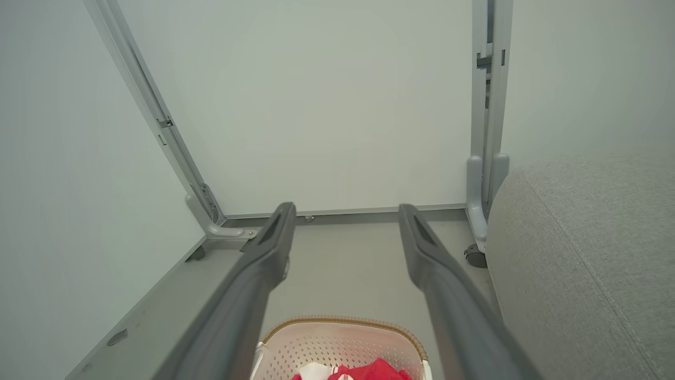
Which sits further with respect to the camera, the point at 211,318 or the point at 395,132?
the point at 395,132

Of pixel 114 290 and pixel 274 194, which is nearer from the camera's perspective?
pixel 114 290

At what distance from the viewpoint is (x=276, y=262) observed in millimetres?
85

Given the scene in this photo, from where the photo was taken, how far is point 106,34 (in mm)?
681

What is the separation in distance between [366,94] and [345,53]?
0.12m

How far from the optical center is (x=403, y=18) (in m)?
0.60

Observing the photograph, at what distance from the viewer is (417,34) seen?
0.61 meters

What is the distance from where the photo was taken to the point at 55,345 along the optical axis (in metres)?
0.55

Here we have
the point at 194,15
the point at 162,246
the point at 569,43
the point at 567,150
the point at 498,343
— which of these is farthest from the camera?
the point at 162,246

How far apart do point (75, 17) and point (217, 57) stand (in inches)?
13.45

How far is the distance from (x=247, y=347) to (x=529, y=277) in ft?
1.29

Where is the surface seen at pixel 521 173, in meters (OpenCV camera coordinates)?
(0.329, -0.030, 0.447)

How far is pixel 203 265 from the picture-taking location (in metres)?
0.96

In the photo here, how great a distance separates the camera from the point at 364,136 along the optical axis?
769 mm

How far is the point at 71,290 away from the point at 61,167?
0.29 metres

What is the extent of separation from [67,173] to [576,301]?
0.96 metres

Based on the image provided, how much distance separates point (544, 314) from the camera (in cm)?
28.8

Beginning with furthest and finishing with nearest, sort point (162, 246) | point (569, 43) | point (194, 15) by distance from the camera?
1. point (162, 246)
2. point (194, 15)
3. point (569, 43)

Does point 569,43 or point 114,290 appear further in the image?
point 114,290

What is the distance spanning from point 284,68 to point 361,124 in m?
0.27

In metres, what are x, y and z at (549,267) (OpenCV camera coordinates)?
(0.258, 0.092, 0.302)

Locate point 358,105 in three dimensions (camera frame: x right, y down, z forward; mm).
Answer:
(69, -239, 726)

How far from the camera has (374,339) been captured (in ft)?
1.51
